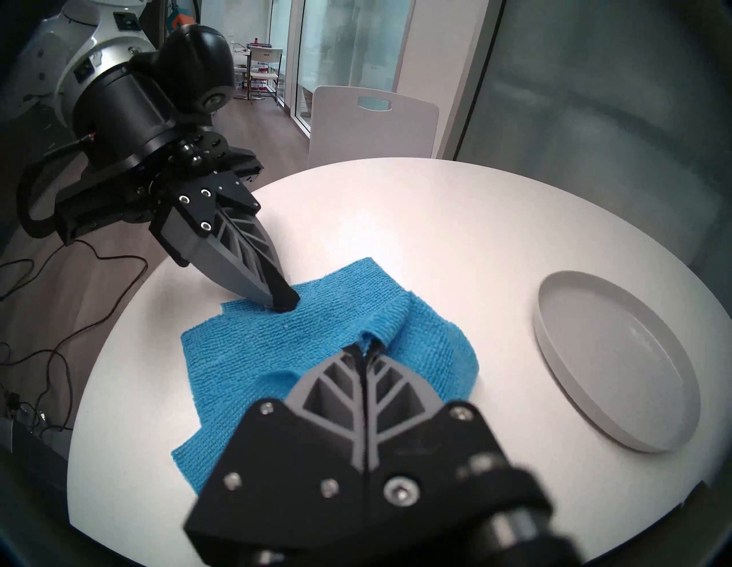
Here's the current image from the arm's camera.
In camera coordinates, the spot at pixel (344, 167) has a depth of 0.411 m.
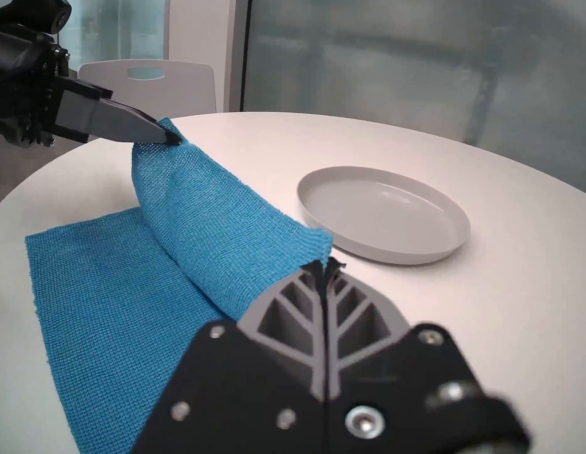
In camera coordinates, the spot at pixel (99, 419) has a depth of 0.133 m.
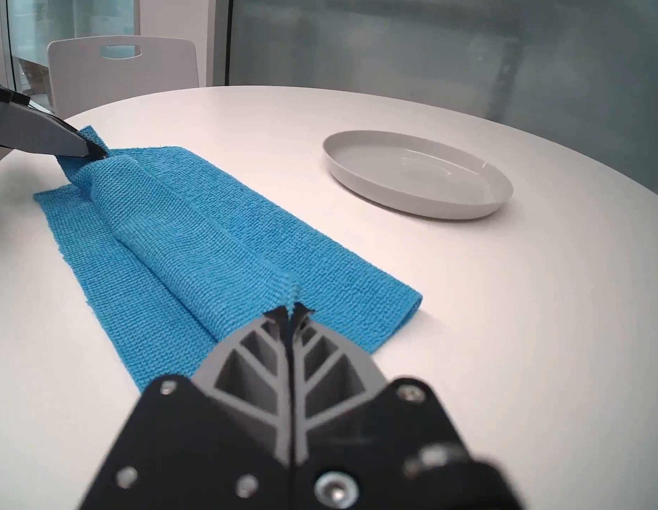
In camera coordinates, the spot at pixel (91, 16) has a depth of 1.527 m.
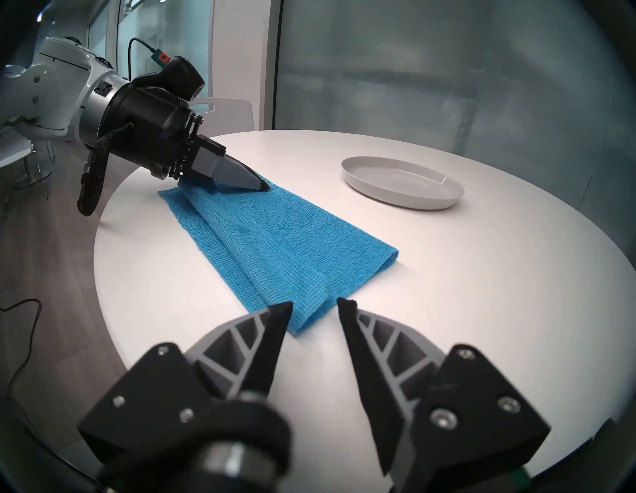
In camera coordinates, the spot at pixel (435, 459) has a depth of 0.038 m.
